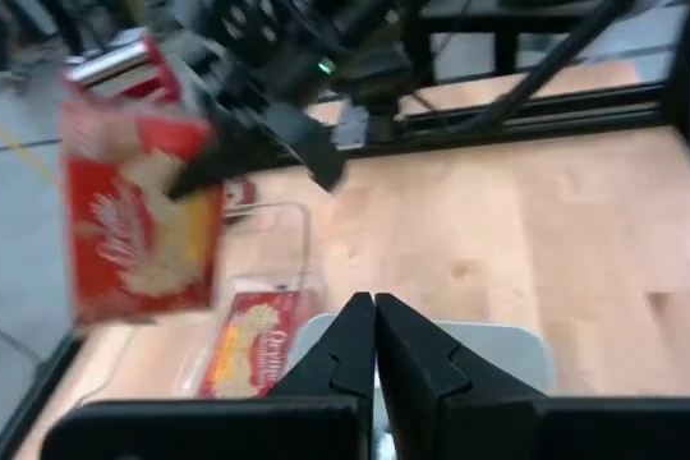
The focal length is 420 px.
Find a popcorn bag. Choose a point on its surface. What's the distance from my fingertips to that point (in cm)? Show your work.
Where the fingertips would meet: pixel (370, 306), depth ≈ 11.0 cm
Popcorn bag: pixel (142, 237), depth ≈ 28.4 cm
Forward = object depth − fingertip depth = 28.4 − 11.0 = 17.4 cm
Right of the fingertips ≈ -14.0 cm
Down from the fingertips ≈ -1.7 cm
Total distance = √(forward² + right² + down²) = √(17.4² + (-14.0)² + (-1.7)²) = 22.4 cm
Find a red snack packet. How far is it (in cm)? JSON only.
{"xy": [267, 317], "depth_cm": 43.6}
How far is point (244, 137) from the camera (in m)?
0.26
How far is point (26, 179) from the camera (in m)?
3.01
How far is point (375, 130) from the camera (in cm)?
61.8
